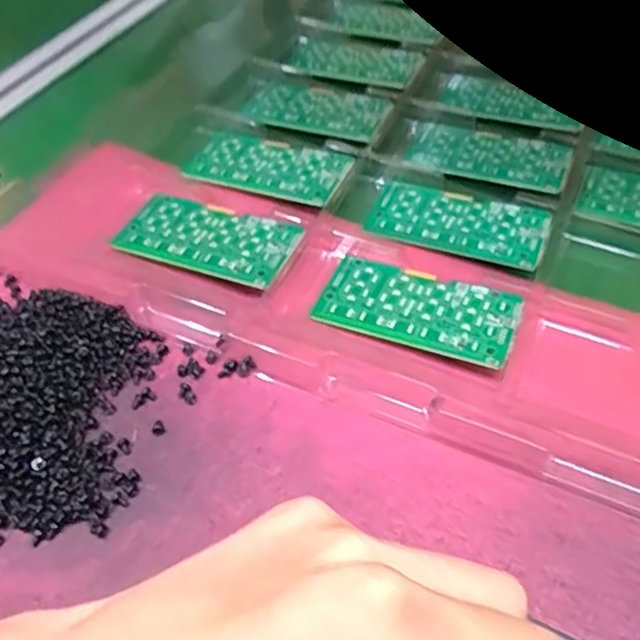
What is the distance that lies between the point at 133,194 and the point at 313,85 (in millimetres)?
154

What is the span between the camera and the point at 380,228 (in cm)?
36.0

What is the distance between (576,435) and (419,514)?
79 mm

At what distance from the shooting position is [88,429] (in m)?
0.282

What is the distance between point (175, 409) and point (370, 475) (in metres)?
0.091

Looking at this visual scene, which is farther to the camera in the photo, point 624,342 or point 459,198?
point 459,198

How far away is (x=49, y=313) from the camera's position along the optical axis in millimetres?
310

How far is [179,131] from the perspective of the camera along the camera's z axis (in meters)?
0.414

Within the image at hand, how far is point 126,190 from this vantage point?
0.378 meters

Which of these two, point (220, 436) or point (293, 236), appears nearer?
point (220, 436)

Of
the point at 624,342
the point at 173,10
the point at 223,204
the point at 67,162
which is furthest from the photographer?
the point at 173,10

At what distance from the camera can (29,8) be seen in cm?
109.3

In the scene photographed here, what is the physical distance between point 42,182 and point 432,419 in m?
0.274

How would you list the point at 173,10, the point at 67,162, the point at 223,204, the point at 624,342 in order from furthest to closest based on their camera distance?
1. the point at 173,10
2. the point at 67,162
3. the point at 223,204
4. the point at 624,342

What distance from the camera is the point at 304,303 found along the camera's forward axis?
12.90 inches

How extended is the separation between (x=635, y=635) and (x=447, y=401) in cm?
11.1

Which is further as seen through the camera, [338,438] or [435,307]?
[435,307]

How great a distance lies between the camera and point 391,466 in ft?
0.900

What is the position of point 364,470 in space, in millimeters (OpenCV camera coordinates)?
(19, 63, 274)

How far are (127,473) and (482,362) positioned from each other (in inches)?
6.34

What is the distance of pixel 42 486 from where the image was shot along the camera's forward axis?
0.260 metres

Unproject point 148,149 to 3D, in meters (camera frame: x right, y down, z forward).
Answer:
(-0.107, -0.106, 0.407)

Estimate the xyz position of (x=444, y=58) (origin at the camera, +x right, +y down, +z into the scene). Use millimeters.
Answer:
(90, -189, 470)
